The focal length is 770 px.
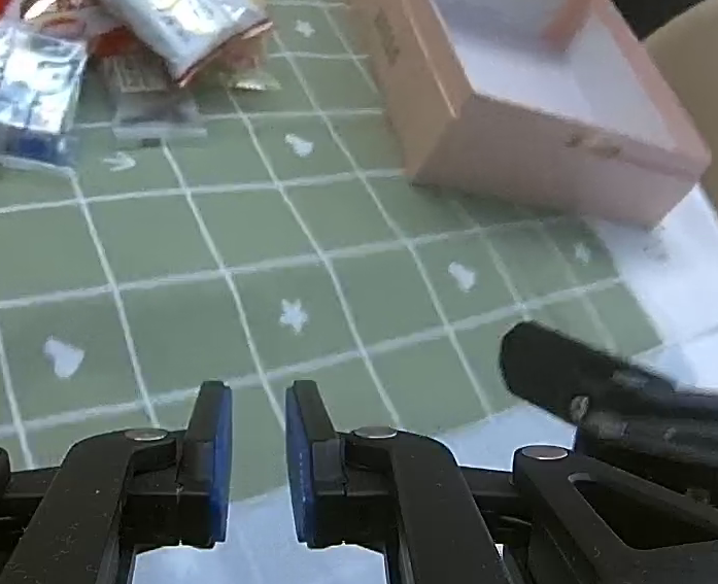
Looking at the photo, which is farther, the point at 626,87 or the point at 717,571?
the point at 626,87

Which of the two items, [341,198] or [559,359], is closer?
[559,359]

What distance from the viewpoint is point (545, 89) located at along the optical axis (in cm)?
55.4

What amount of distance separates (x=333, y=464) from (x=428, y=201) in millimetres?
321

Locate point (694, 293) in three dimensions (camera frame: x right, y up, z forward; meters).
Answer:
(0.229, -0.005, 0.489)

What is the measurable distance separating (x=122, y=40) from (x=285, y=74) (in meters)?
0.103

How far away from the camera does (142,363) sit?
29.0 centimetres

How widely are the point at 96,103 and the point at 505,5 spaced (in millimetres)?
346

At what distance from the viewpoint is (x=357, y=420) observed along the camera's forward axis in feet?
1.053

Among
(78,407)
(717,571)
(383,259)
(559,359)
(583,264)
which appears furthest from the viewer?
(583,264)

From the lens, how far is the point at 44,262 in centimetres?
29.3

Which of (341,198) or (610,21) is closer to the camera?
(341,198)

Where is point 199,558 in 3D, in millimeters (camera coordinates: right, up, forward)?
(-54, -96, 258)

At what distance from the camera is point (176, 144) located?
1.190 feet

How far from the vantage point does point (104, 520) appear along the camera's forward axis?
7.6 centimetres

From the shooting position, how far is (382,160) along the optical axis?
0.425m

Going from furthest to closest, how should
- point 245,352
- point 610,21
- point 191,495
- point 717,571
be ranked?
point 610,21
point 245,352
point 191,495
point 717,571

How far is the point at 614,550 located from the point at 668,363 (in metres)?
0.393

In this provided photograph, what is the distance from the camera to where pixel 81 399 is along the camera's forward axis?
270mm

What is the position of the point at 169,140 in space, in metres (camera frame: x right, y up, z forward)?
(-0.092, 0.073, 0.363)

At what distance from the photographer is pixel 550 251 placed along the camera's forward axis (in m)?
0.439

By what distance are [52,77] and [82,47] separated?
0.025 metres

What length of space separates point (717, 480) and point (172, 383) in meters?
0.213
